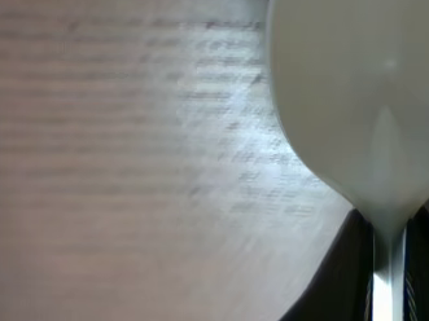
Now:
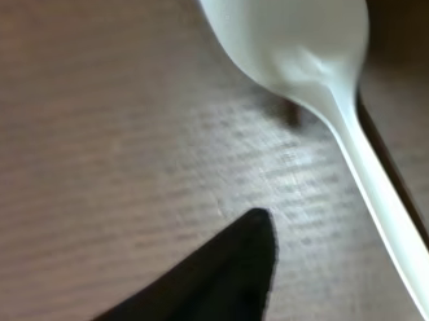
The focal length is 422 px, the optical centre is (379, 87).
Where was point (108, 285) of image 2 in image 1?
[183, 239]
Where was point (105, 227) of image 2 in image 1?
[203, 175]
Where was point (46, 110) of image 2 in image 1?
[172, 7]
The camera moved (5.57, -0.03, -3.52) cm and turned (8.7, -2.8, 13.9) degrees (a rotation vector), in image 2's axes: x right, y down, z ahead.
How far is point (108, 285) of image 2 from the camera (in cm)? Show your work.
Same point in image 1: (183, 239)
Lens distortion: too large to triangulate
Depth ≈ 13.4 cm
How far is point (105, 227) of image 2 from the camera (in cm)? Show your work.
Same point in image 1: (203, 175)
Lens distortion: small
With the camera's turn undone = (203, 175) rotated by (-8.7, 2.8, -13.9) degrees = (253, 281)
Shift in x = 253 - 105 = 148 px
Pixels from centre = 253 - 379 = -126 px
Depth = (focal length × move right - pixels from centre × move ahead) / shift = (422 × 5.57 - (-126) × (-3.52)) / 148 = (2350.54 - 443.52) / 148 = 1907.02 / 148 = 12.9 cm
